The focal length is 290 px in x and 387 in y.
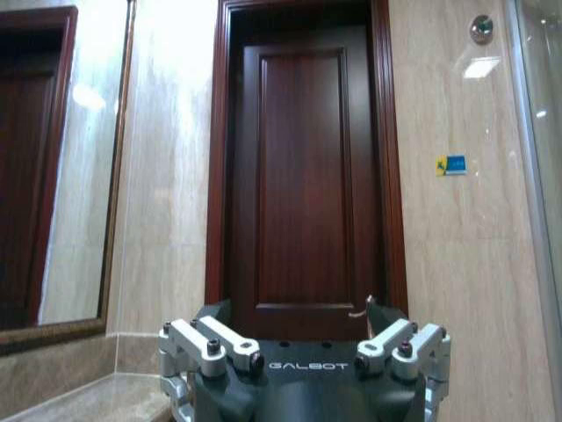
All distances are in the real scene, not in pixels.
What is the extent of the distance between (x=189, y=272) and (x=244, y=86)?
732mm

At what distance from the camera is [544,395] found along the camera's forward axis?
103.4 cm

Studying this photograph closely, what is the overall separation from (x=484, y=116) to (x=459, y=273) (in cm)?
52.5

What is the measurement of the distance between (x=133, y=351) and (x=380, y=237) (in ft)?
3.576

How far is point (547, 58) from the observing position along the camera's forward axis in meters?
1.169

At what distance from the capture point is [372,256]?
1252mm

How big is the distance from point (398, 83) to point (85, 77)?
1.456m

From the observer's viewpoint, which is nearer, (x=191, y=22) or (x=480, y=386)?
(x=480, y=386)

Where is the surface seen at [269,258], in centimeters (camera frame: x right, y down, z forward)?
(-6.8, 14.9, 128.7)

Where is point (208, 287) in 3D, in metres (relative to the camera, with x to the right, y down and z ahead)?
(-0.312, 0.222, 1.168)

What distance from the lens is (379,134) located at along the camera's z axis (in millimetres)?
1248

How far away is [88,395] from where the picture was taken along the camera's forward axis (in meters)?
0.914

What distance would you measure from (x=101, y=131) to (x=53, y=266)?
48.6 centimetres

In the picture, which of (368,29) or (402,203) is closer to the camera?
(402,203)

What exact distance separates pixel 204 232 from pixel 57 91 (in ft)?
2.942

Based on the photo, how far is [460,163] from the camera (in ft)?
3.889

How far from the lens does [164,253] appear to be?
120.1 centimetres

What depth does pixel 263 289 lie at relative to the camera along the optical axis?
1.268 m

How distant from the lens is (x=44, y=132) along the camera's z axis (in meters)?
1.400

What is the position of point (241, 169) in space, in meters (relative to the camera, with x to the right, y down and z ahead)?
(-0.203, -0.164, 1.360)

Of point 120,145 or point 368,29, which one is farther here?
point 368,29
